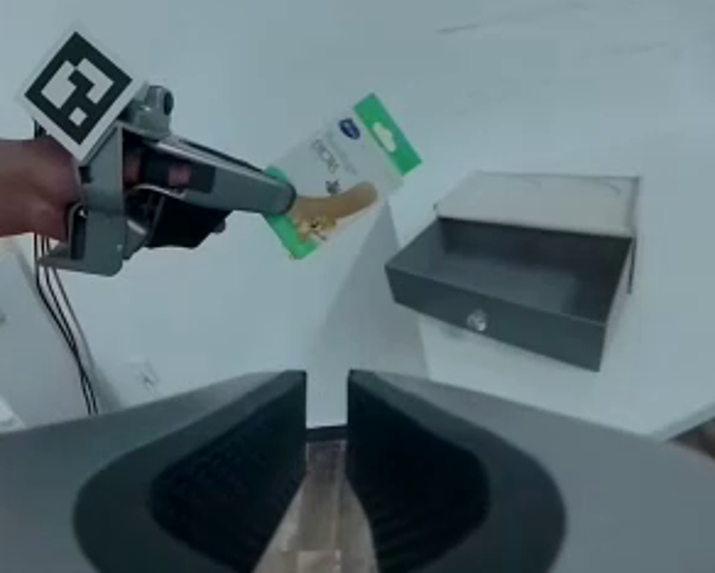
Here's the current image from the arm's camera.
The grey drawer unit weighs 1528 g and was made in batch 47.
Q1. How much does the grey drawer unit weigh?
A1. 1528 g

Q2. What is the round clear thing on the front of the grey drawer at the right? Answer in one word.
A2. Knob

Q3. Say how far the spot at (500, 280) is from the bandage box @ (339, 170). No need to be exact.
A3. 23 cm.

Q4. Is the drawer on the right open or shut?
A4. The drawer is open.

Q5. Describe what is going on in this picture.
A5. A gripper with a black and white square marker reaches in from the left and holds a light package with green ends against a pale background. To the right is a small dark grey box with a drawer and a clear knob. The dark jaws of another gripper fill the bottom of the view, with a bit of wood-look floor showing between them.

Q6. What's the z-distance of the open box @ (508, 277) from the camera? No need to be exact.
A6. 39 cm.

